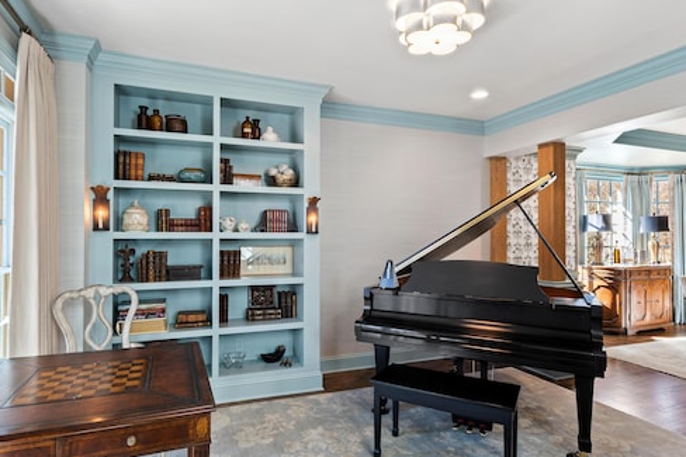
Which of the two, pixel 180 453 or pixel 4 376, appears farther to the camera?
pixel 180 453

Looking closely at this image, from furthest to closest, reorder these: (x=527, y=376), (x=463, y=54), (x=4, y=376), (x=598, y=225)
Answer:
(x=598, y=225), (x=527, y=376), (x=463, y=54), (x=4, y=376)

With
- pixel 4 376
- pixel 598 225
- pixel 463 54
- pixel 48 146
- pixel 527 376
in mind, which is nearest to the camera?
pixel 4 376

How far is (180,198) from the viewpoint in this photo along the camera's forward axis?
368 cm

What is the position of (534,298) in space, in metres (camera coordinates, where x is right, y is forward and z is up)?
(1.19, 2.62, -0.44)

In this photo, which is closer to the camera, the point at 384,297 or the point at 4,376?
the point at 4,376

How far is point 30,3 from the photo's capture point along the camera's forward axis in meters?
2.40

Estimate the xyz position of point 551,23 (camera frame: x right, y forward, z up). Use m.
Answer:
(1.30, 2.67, 1.28)

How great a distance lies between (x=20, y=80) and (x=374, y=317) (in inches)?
103

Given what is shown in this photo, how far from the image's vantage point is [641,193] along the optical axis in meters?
7.02

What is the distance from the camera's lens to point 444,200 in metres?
4.85

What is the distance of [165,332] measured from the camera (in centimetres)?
328

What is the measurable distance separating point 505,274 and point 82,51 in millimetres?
3257

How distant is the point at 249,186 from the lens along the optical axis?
3626mm

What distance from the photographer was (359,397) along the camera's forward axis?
3.51 metres

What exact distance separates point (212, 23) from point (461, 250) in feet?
11.7

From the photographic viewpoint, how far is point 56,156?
8.86 ft

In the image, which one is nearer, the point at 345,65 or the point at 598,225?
the point at 345,65

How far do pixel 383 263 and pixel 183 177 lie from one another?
222 cm

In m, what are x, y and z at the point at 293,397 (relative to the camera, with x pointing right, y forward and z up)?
(-0.43, 3.51, -1.43)

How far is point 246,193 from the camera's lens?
3.86 m

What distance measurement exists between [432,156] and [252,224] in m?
2.19

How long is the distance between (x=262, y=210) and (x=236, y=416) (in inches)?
72.0
